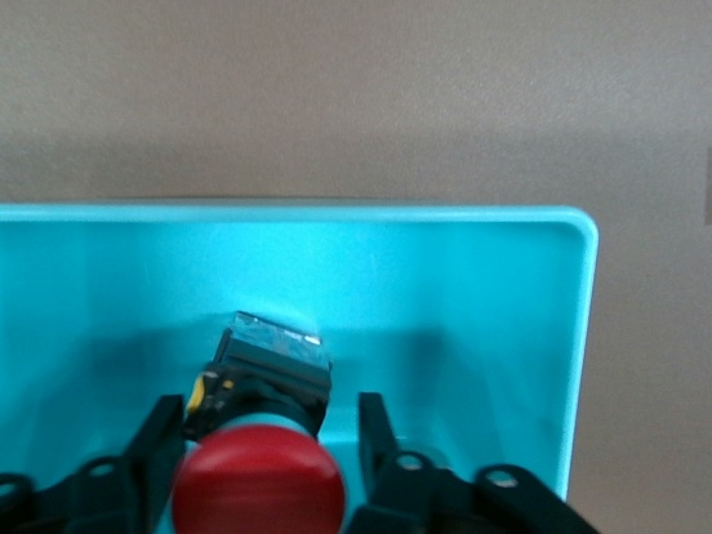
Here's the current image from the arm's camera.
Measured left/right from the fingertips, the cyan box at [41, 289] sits 64mm to the left.
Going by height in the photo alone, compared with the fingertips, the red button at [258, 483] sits lower.
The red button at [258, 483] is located 64mm from the end effector's fingertips.
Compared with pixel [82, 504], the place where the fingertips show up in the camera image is higher.
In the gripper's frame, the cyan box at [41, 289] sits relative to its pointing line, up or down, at 47mm up.
